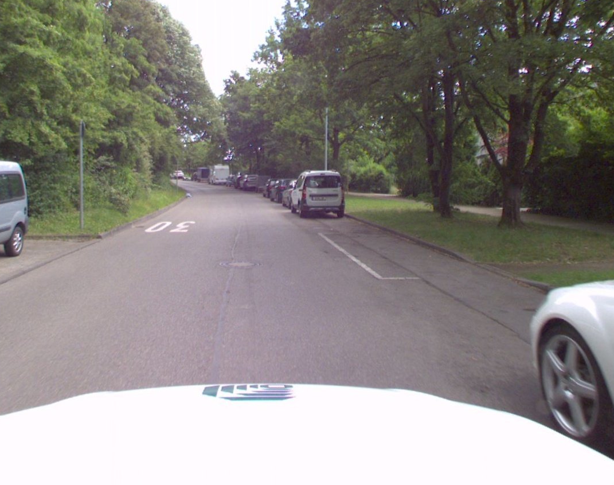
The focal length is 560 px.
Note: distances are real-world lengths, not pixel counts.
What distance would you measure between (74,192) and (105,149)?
4.13 meters

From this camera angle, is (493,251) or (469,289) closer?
(469,289)

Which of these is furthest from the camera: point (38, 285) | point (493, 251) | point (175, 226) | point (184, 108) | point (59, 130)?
point (184, 108)

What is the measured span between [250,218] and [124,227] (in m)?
5.97

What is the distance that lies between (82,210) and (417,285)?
9.34 metres

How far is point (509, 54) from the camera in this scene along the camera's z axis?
9.91 m

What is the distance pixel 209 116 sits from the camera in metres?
46.9

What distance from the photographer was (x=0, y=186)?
31.2ft

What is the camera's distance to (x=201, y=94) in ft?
164

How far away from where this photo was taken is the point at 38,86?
14.1 metres

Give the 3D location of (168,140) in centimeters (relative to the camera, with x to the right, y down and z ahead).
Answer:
(-982, -706, 3739)

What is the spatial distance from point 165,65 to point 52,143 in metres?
32.9

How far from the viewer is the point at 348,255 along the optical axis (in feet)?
36.1

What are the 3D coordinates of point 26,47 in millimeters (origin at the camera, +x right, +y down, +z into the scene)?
(-7305, -4964, 13179)

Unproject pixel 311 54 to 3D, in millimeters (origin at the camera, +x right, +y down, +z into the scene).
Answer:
(60, -5595, 16336)

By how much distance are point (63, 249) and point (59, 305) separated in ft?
17.1

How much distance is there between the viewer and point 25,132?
13.6m

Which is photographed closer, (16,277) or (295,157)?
(16,277)

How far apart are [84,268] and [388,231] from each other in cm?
892

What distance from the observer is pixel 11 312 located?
614cm

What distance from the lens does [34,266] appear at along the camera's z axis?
9.08m

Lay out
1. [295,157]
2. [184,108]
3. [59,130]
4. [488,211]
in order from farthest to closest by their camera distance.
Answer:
[184,108]
[295,157]
[488,211]
[59,130]

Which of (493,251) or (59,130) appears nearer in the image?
(493,251)
